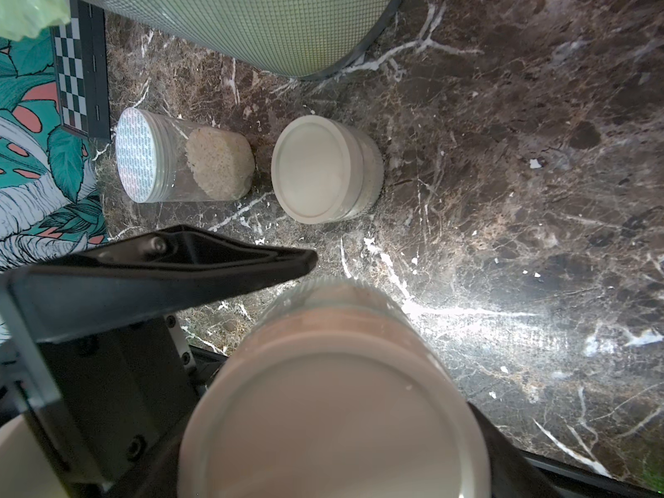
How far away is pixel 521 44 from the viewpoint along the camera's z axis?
0.672 ft

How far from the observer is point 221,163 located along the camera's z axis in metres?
0.32

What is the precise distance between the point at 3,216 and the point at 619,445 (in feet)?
3.04

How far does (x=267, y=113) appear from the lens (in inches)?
13.15

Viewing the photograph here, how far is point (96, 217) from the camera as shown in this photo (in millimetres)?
647

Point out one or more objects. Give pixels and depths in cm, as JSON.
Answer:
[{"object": "squat jar", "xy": [335, 409], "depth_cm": 6.5}, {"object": "tall jar", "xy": [175, 158], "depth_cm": 27.2}]

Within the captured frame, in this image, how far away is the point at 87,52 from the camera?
474mm

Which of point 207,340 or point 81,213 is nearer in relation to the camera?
point 207,340

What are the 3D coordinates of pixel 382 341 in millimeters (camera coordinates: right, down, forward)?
(11, 20, 63)

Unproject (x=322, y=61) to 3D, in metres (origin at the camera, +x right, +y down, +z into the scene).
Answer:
(-0.009, -0.157, 0.255)

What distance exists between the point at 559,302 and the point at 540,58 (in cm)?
16.6

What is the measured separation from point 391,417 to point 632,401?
254mm

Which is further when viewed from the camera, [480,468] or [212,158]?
[212,158]

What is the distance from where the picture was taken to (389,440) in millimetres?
65

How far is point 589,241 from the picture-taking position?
202 millimetres

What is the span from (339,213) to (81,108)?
1.897 ft

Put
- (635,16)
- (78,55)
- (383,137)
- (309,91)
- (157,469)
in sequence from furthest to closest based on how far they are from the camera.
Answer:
(78,55), (309,91), (383,137), (635,16), (157,469)

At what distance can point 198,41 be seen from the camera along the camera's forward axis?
21.0 centimetres
